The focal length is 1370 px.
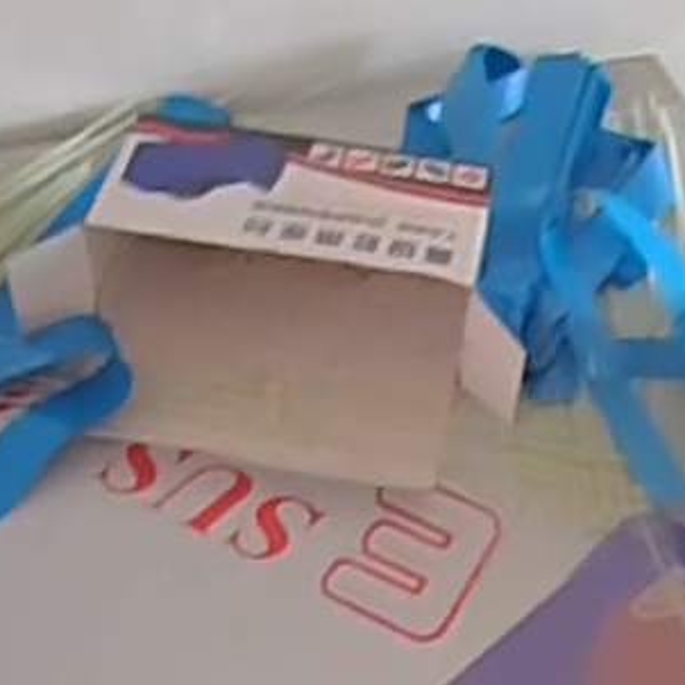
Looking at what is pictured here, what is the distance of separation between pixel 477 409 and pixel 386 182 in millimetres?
135

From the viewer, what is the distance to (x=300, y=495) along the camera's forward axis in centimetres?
70.8

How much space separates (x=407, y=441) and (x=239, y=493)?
9.5 cm

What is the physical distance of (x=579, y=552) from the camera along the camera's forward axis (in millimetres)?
678

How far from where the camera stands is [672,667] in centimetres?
63.3

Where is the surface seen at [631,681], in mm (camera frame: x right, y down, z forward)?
(135, 159, 627)

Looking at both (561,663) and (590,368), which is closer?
(561,663)

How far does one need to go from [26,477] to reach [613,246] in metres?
0.371

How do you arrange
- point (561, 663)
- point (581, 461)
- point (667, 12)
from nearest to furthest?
1. point (561, 663)
2. point (581, 461)
3. point (667, 12)

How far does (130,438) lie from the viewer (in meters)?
0.727

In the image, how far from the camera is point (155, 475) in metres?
0.716

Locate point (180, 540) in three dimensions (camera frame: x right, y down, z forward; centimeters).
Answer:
(-8.2, 10.0, 68.6)

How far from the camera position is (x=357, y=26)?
37.47 inches

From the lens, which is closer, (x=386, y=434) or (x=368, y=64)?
(x=386, y=434)

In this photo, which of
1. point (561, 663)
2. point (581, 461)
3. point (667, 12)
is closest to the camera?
point (561, 663)

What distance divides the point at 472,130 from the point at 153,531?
1.166ft

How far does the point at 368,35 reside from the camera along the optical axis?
95.7 centimetres

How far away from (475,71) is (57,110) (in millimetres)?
276

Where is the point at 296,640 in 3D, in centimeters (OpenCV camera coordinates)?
(-2.2, 14.2, 64.4)

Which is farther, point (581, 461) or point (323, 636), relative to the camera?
point (581, 461)

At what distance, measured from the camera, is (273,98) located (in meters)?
0.961

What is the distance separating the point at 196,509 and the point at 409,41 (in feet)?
1.358

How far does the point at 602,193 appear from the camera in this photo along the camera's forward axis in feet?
2.759
